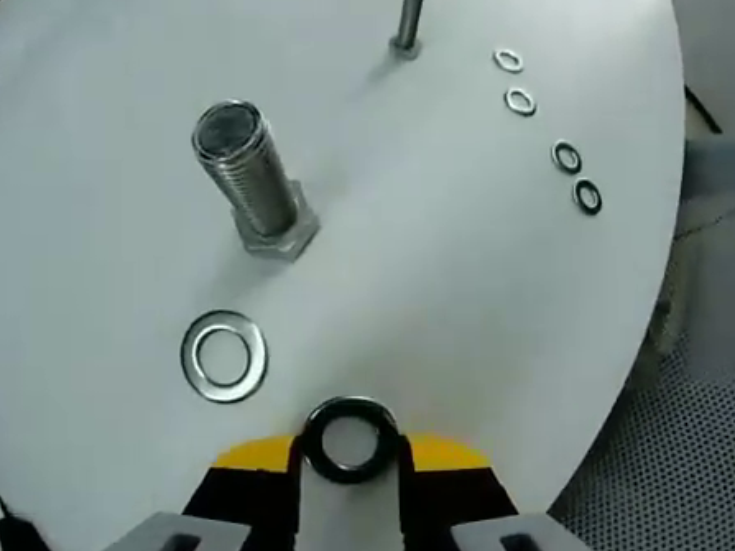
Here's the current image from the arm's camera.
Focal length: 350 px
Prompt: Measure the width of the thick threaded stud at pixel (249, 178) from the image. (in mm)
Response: 18 millimetres

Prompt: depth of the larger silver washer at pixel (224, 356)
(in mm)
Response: 128 millimetres

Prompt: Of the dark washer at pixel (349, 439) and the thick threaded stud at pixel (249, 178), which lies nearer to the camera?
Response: the thick threaded stud

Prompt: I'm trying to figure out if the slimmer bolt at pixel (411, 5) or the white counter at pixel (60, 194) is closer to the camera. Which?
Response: the slimmer bolt

